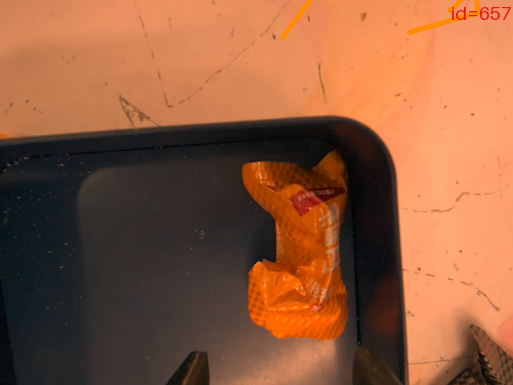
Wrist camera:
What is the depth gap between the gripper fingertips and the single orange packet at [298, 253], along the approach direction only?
5.5 centimetres
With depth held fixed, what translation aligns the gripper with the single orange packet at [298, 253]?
0.9 centimetres right; 0.3 centimetres up
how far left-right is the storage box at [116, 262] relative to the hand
8.6 centimetres left
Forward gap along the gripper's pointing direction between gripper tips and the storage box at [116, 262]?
5.8 centimetres
